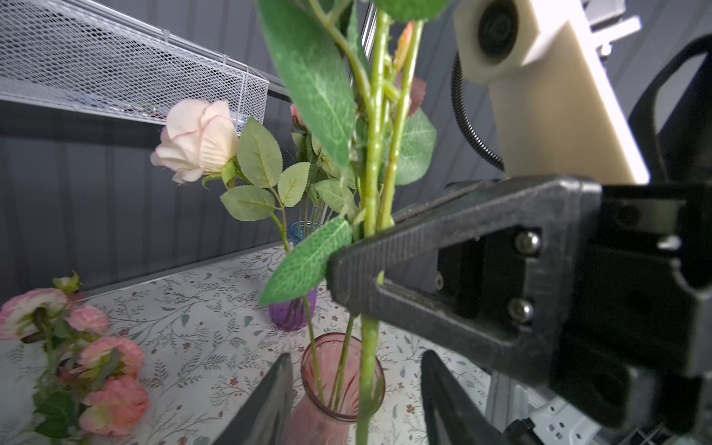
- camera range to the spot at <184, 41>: 18 inches.
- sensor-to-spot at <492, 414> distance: 22 inches.
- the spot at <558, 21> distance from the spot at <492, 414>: 28 inches.
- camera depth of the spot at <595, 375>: 3 inches.
